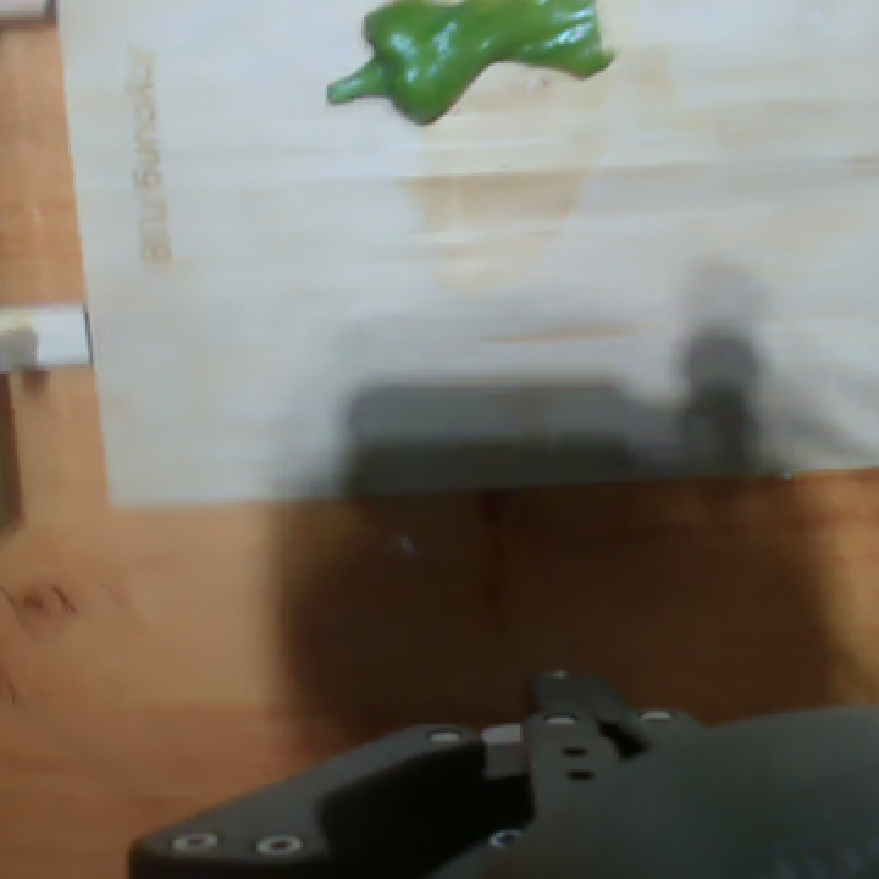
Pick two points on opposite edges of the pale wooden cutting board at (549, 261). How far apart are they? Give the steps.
True size ~ 14.4 cm
Edges: (549, 74), (549, 482)
Apparent size = 482 - 74 = 408 px
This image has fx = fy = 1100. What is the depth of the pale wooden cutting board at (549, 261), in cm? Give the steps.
Depth = focal length * true size / apparent size = 1100 * 14.4 / 408 = 38.8 cm
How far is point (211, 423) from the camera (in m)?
0.406
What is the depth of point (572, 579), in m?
0.428
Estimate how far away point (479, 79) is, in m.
0.376
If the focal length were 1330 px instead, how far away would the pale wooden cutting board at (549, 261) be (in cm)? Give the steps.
Depth = focal length * true size / apparent size = 1330 * 14.4 / 408 = 46.9 cm
